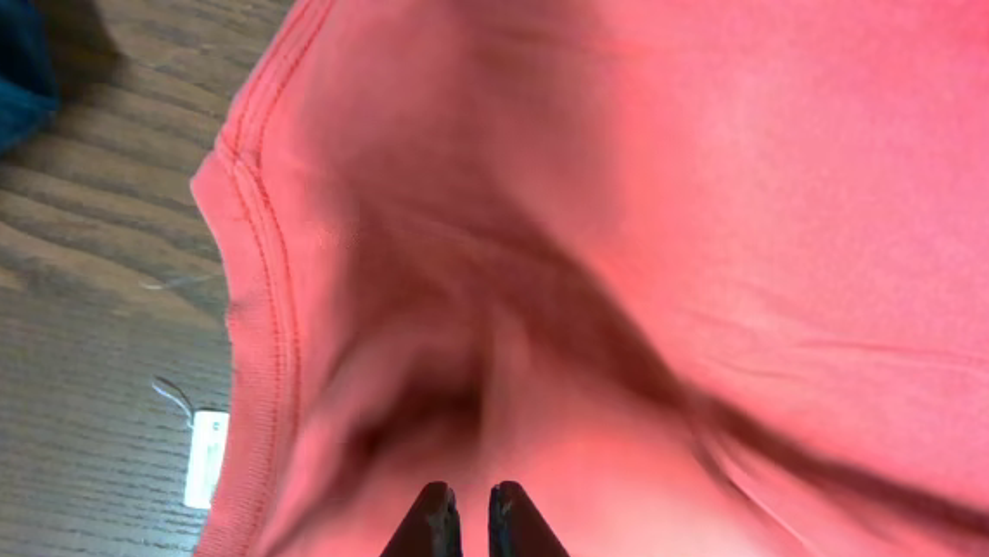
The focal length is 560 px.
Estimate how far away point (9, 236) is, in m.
0.173
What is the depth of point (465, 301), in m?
0.188
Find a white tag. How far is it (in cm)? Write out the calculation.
Position in the image: (211, 421)
Edges: (200, 507), (212, 412)
Size in pixels = sqrt((212 - 200)^2 + (507 - 412)^2) = 96 px
True size: about 3.2 cm
Distance from the camera = focal length * true size / size in pixels = 560 * 3.2 / 96 = 18.7 cm
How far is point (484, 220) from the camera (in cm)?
19.0
